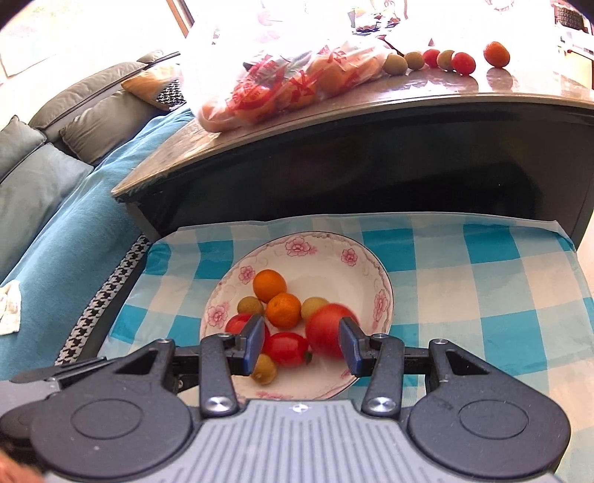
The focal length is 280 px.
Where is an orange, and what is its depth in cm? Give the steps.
Pixel: (283, 310)
Edge pixels: (273, 325), (296, 297)
Apparent size = sqrt((296 - 273)^2 + (325 - 297)^2) = 36 px
True size: about 3.3 cm
Distance = focal length * true size / apparent size = 280 * 3.3 / 36 = 25.7 cm
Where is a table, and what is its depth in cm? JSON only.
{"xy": [446, 89], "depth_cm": 18.2}
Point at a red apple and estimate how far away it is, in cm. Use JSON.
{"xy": [327, 329], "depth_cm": 20.3}
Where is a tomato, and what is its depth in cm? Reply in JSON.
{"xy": [288, 348], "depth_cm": 21.7}
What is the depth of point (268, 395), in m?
0.208
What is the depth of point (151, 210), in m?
0.358
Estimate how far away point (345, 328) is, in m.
0.122
